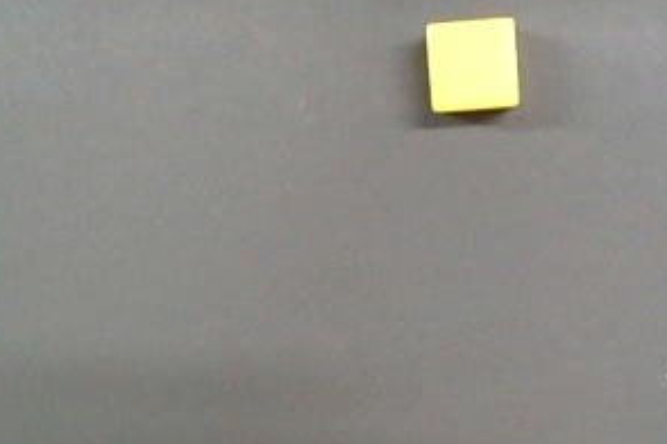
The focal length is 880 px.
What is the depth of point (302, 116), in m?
0.556
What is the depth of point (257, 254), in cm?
57.4
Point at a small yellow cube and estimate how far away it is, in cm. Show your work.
Position in the image: (470, 53)
Edge pixels: (470, 22), (476, 110)
Apparent size = sqrt((476 - 470)**2 + (110 - 22)**2) = 88 px
Actual size ~ 5.0 cm
Distance = focal length * actual size / apparent size = 880 * 5.0 / 88 = 50.0 cm
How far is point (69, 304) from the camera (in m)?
0.586
